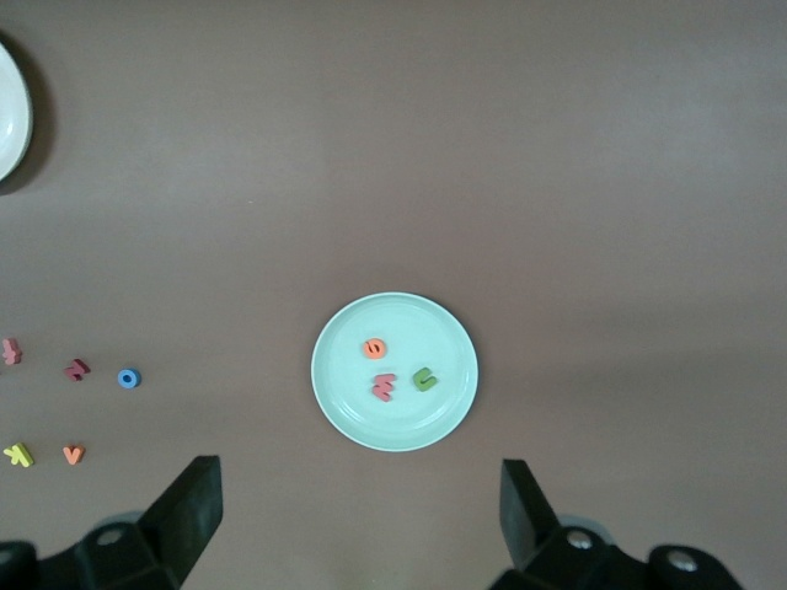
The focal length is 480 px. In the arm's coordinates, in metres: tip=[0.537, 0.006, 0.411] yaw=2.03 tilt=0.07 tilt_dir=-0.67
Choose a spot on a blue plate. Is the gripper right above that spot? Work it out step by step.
Blue plate: pixel (422, 334)
Going straight down, the gripper lands at: (405, 298)
Offset right in the picture ≈ 0.019 m
Offset up in the picture ≈ -0.046 m
Picture right, in the arm's axes = (cos(yaw), sin(yaw)) = (cos(2.03), sin(2.03)) = (-0.443, 0.896)
Picture up, in the arm's axes = (-sin(yaw), cos(yaw)) = (-0.896, -0.443)
Move = offset right × picture right + offset up × picture up = 0.019 × (-0.443, 0.896) + (-0.046) × (-0.896, -0.443) = (0.033, 0.037) m
New position = tip + move = (0.537, 0.006) + (0.033, 0.037) = (0.570, 0.043) m
Length of the move = √(0.033² + 0.037²) = 0.050 m
Lined up (within 0.02 m)? 0.050 ≥ 0.02, so no
